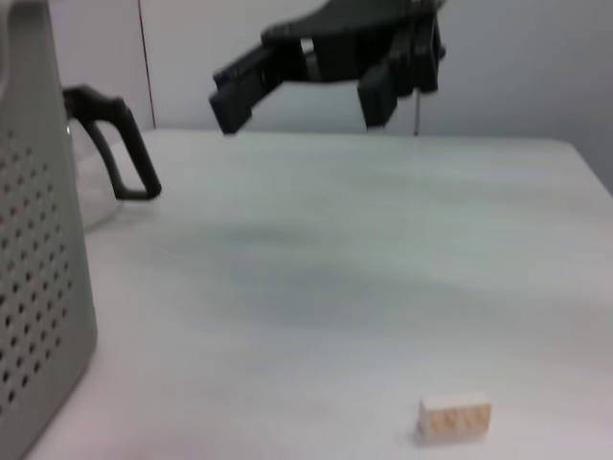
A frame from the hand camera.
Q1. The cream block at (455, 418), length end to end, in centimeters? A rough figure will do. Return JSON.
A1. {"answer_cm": 3}

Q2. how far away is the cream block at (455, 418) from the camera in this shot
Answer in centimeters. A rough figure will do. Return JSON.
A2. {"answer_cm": 27}

